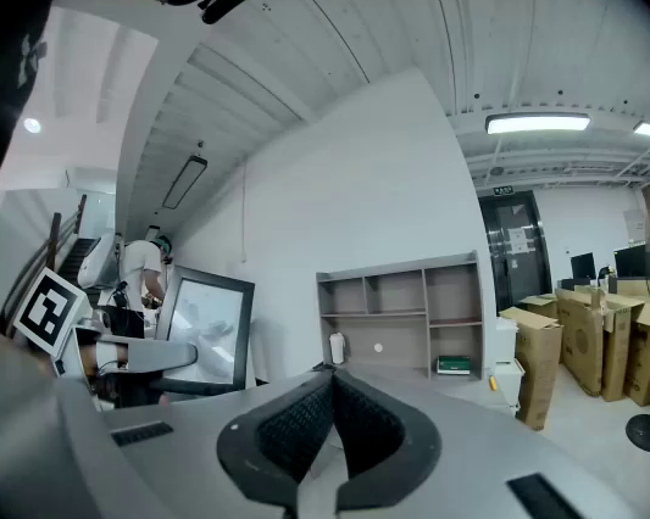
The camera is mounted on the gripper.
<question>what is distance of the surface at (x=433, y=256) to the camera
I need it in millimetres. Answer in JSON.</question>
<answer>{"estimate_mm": 901}</answer>
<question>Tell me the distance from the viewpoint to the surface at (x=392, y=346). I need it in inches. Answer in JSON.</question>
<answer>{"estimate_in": 37.5}</answer>
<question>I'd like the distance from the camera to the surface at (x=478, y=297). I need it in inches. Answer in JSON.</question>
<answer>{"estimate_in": 26.6}</answer>
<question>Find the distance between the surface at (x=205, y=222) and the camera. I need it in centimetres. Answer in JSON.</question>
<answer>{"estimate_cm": 261.1}</answer>
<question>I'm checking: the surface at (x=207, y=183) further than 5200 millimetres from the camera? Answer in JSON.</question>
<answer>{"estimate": false}</answer>
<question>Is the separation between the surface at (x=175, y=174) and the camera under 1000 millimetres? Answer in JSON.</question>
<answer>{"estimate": false}</answer>
